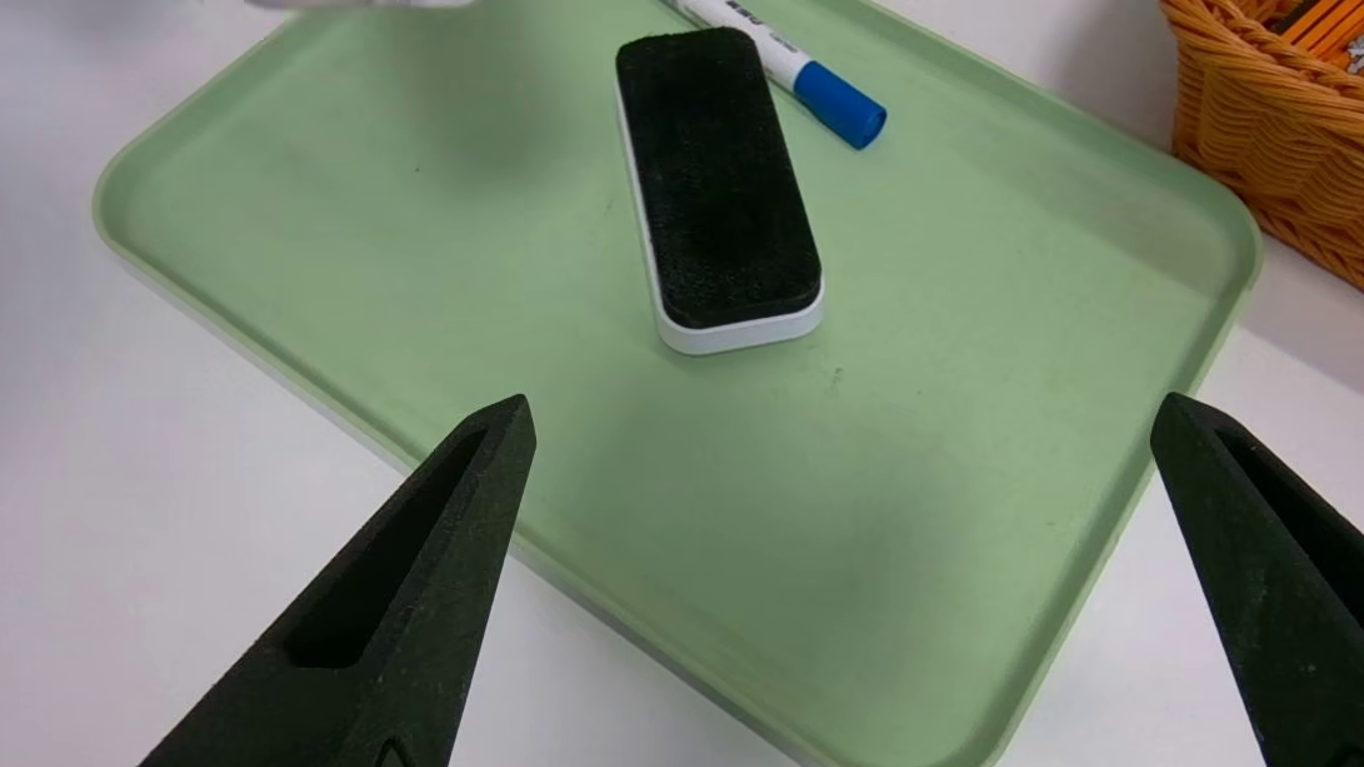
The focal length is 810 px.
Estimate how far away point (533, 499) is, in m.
0.273
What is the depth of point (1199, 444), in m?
0.104
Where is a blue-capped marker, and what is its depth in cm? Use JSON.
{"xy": [795, 68], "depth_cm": 32.6}
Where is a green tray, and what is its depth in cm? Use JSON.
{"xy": [964, 499], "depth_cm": 27.7}
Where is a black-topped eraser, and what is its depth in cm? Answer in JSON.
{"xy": [718, 175], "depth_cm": 28.3}
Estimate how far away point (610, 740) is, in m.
0.247
